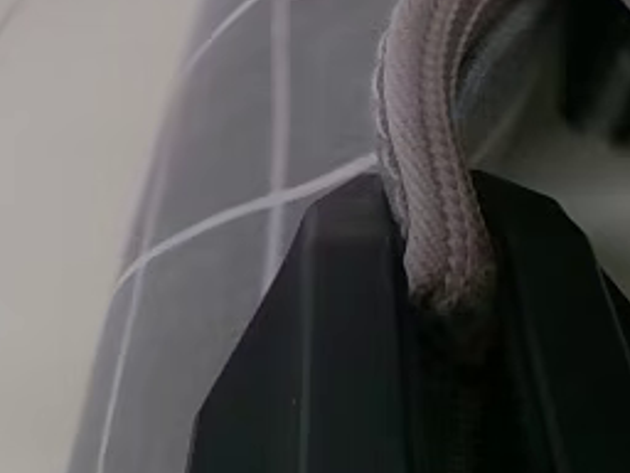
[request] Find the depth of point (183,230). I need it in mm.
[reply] 156 mm
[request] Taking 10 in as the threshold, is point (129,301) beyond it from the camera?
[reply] nope
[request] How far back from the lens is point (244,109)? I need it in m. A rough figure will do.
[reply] 0.16 m
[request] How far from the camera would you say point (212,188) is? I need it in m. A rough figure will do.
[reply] 0.15 m
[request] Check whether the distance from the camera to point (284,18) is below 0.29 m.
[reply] yep
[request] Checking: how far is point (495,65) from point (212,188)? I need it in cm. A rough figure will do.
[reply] 7 cm
